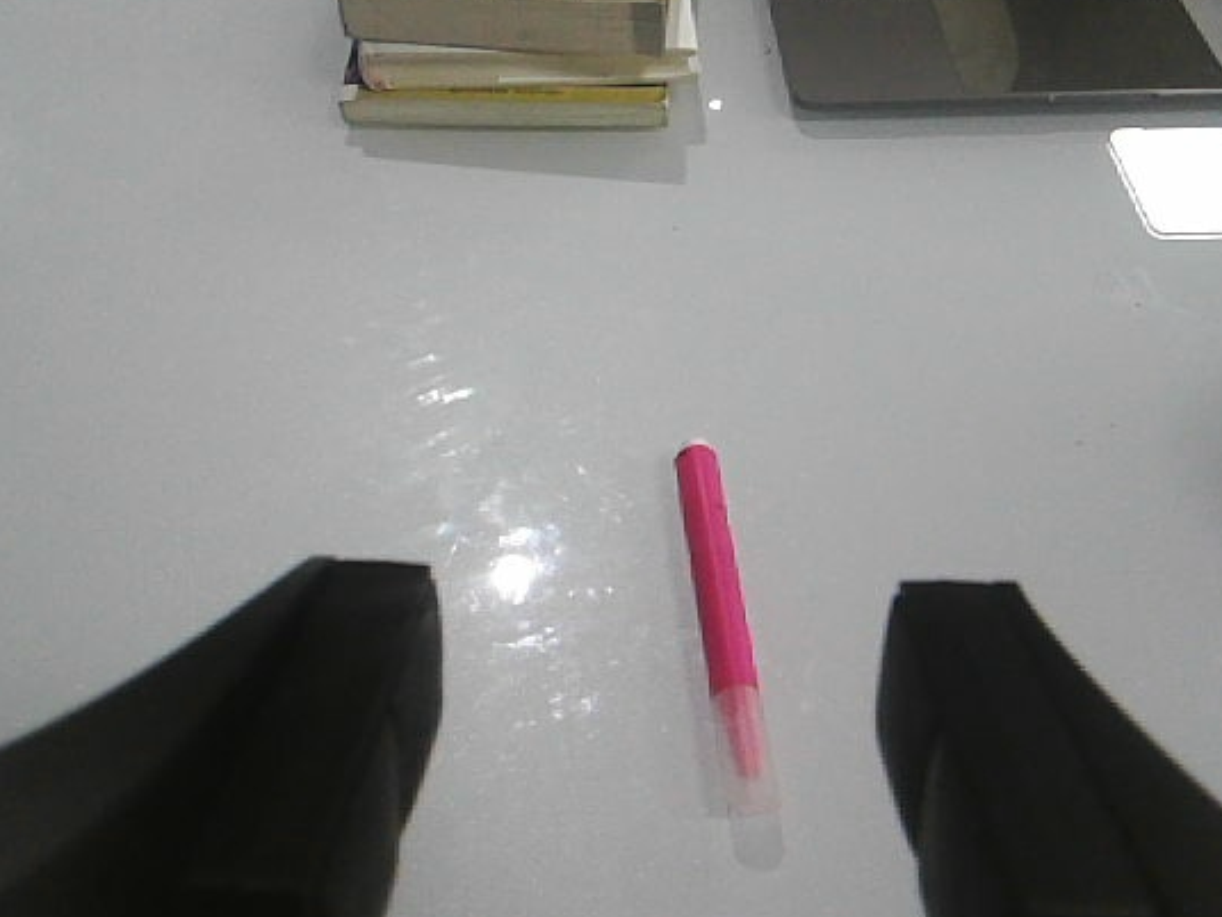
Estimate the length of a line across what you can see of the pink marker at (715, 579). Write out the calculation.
True span ≈ 12.7 cm
Opposite edges: (693, 444), (755, 813)
Apparent span = √((755 − 693)² + (813 − 444)²) = 374 px
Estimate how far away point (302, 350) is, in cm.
44.3
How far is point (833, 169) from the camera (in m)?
0.524
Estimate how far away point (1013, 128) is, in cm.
54.7
